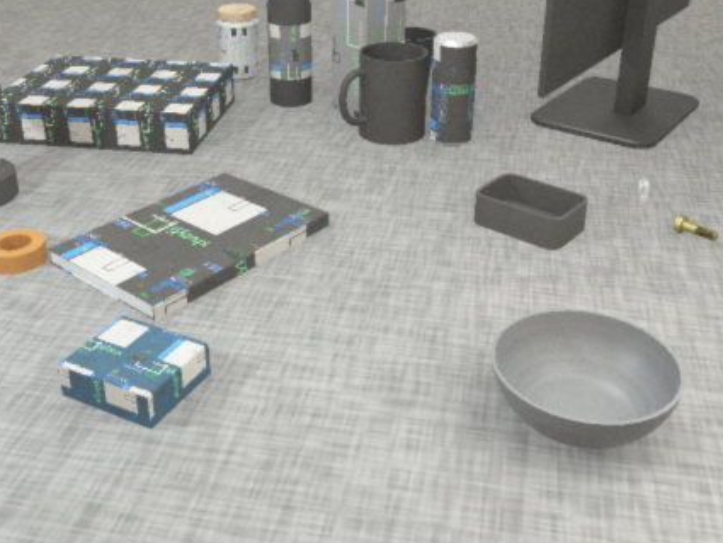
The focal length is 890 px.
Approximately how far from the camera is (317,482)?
0.61 meters

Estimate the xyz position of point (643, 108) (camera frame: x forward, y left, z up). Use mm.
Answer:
(1198, -384, 222)

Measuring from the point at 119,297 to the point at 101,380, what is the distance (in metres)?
0.15

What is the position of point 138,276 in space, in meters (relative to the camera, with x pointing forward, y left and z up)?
(0.802, 0.199, -0.004)

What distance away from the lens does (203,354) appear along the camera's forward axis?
0.69 metres

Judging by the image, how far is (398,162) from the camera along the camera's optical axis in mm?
1060

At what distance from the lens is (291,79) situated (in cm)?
119.9

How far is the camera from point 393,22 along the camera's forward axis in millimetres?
1132

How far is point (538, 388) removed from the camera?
2.254 feet

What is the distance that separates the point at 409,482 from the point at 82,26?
1.25m

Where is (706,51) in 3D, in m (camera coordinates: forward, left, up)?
(1.460, -0.576, 0.365)

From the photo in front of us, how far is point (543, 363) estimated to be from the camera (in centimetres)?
69.8

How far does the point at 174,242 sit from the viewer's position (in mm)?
856

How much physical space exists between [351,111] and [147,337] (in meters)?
0.58

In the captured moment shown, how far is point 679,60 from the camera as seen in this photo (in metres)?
1.42
